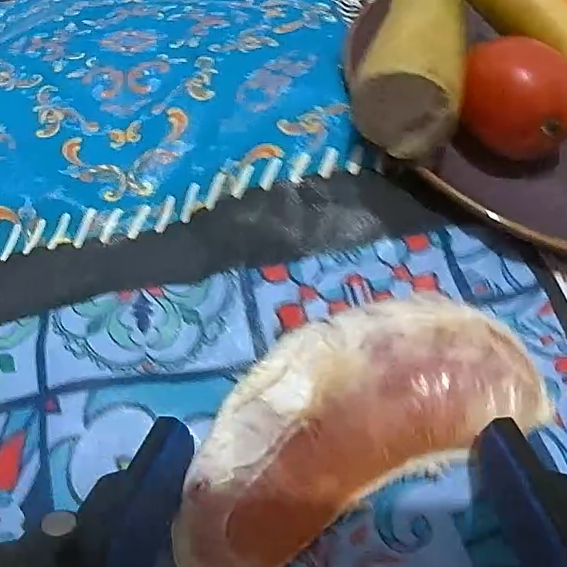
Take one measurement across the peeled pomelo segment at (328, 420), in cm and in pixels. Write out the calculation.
Actual size ≈ 4.5 cm
Endpoints: (281, 338), (370, 492)
Apparent size = √((370 − 281)² + (492 − 338)²) = 178 px
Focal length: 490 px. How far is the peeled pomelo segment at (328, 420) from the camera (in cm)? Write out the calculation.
Depth = focal length × actual size ÷ apparent size = 490 × 4.5 ÷ 178 = 12.4 cm
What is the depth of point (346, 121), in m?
0.178
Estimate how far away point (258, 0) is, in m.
0.246
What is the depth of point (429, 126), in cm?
14.5
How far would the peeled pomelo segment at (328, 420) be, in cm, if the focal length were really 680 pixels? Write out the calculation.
Depth = focal length × actual size ÷ apparent size = 680 × 4.5 ÷ 178 = 17.2 cm
